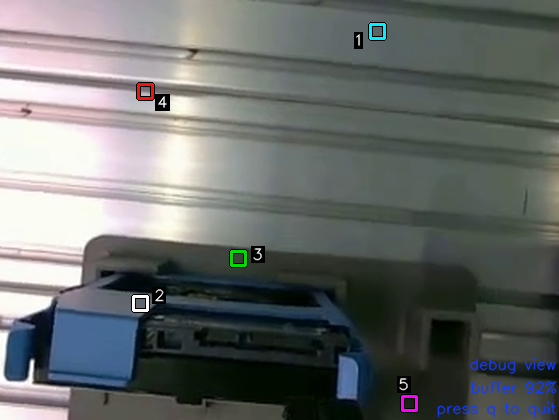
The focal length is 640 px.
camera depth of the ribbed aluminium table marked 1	36.3 cm
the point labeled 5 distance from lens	35.7 cm
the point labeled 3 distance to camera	35.8 cm
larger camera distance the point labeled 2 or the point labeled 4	the point labeled 4
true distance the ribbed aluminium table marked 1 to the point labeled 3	15.2 cm
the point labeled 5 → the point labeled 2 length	19.3 cm
